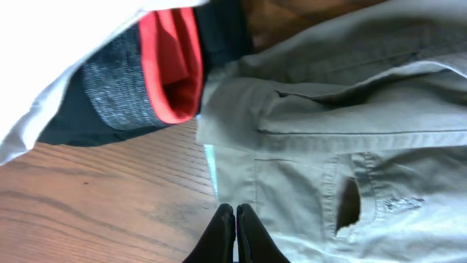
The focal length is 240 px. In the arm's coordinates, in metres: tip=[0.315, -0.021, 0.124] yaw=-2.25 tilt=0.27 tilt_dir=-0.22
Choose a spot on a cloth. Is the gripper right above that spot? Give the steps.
Cloth: pixel (297, 104)
Where the gripper would land: (251, 138)
Offset right in the picture ≈ 0.039 m
Offset up in the picture ≈ 0.033 m
Picture right, in the arm's axes = (cos(yaw), sin(yaw)) = (cos(-2.25), sin(-2.25)) = (-0.628, -0.778)
Picture up, in the arm's axes = (-sin(yaw), cos(yaw)) = (0.778, -0.628)
Move = offset right × picture right + offset up × picture up = 0.039 × (-0.628, -0.778) + 0.033 × (0.778, -0.628) = (0.001, -0.051) m
New position = tip + move = (0.315, -0.021) + (0.001, -0.051) = (0.316, -0.072) m
Length of the move = √(0.001² + (-0.051)²) = 0.051 m
Lined up (within 0.02 m)? 0.051 ≥ 0.02, so no
